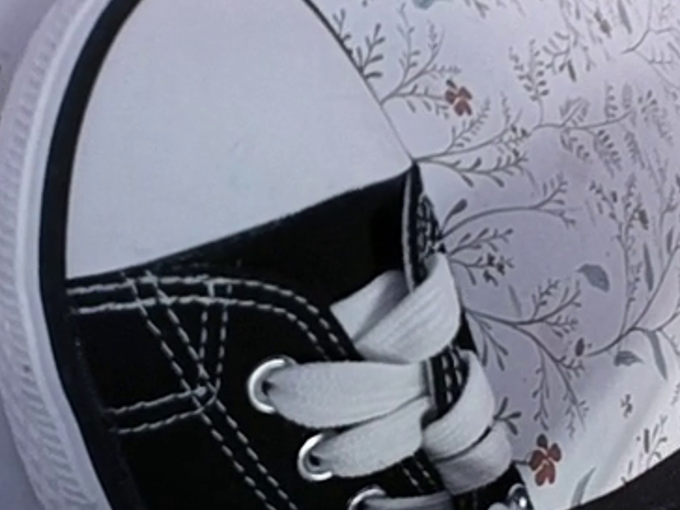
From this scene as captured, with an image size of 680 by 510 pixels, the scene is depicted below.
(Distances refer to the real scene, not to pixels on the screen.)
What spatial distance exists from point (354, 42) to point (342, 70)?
2.89 inches

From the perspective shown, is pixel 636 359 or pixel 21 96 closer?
pixel 21 96

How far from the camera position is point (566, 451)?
0.674ft

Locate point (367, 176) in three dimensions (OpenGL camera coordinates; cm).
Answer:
(0.5, 1.3, -10.7)

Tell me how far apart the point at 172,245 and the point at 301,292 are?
0.84 inches

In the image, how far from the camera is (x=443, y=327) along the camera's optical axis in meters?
0.107

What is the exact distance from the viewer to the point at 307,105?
0.337 ft

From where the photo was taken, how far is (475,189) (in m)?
0.201

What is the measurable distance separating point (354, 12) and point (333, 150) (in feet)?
0.319

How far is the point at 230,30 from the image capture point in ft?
0.320

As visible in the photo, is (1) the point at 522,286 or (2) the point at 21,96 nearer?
(2) the point at 21,96

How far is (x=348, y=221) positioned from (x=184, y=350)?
0.111 feet

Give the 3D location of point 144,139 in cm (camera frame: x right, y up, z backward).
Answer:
(-2.8, 1.7, -8.8)

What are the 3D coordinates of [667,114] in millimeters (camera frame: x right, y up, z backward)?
(210, 91, -366)

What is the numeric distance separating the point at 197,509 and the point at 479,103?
17.0cm

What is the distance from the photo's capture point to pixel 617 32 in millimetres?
340

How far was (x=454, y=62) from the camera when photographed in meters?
0.211

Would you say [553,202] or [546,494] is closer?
[546,494]

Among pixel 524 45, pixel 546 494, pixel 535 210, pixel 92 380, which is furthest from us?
pixel 524 45

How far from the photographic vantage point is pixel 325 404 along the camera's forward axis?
0.321ft

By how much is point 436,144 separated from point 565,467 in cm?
11.7

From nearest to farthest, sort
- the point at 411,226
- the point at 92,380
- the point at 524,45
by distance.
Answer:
the point at 92,380
the point at 411,226
the point at 524,45

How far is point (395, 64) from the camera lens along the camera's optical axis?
0.190m
